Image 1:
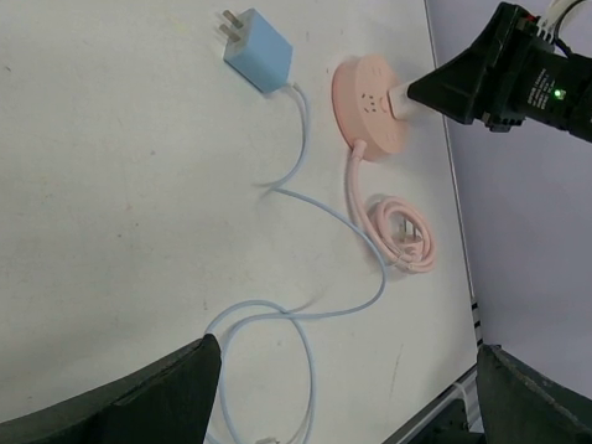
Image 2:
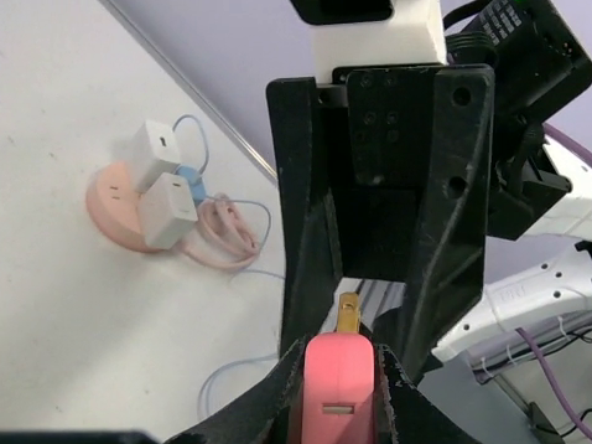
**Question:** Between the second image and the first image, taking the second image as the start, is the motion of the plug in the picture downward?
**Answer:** no

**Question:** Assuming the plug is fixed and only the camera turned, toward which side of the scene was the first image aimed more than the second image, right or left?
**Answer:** left

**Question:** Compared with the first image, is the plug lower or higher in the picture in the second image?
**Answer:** lower

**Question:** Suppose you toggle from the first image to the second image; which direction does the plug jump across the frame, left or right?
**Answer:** left

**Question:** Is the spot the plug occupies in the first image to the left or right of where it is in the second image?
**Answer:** right

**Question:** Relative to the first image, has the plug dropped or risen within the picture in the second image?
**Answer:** dropped

